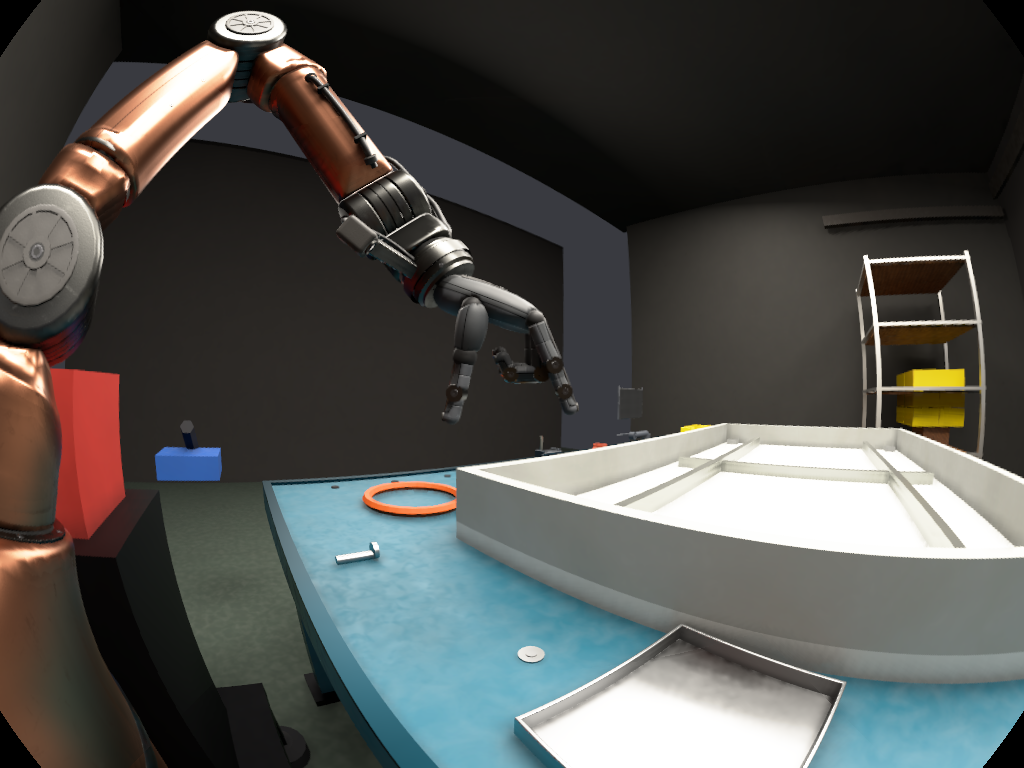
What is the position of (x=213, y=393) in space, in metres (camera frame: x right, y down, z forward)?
(-3.609, 0.115, 3.399)

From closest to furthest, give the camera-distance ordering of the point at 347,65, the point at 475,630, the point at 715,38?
the point at 475,630 → the point at 715,38 → the point at 347,65

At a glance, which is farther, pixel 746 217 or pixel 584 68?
pixel 746 217

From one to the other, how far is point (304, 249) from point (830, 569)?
5.40 meters

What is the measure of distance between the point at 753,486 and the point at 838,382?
4321 millimetres

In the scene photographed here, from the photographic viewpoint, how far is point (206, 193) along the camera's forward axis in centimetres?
310.4

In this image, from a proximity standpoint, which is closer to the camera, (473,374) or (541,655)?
(541,655)

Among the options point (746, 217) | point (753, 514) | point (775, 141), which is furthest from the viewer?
point (746, 217)

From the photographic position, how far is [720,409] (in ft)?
15.99

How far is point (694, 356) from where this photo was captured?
205.74 inches

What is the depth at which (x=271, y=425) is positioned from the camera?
154.07 inches

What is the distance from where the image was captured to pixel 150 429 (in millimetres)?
2796

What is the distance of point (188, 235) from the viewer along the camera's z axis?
302.9cm

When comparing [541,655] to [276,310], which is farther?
[276,310]

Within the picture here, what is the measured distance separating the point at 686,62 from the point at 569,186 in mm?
2839

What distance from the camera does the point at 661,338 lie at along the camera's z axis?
5.67 metres

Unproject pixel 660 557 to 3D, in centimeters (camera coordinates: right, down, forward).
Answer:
(20.9, 24.4, 44.6)

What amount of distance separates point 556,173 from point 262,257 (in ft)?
13.74

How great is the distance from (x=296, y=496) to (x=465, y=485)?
2.083ft

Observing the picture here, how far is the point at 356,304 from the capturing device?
4.71 meters

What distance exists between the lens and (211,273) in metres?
3.31

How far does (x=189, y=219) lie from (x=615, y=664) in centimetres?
552.6

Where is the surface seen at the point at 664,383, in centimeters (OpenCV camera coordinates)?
(248.2, -0.8, 561.1)
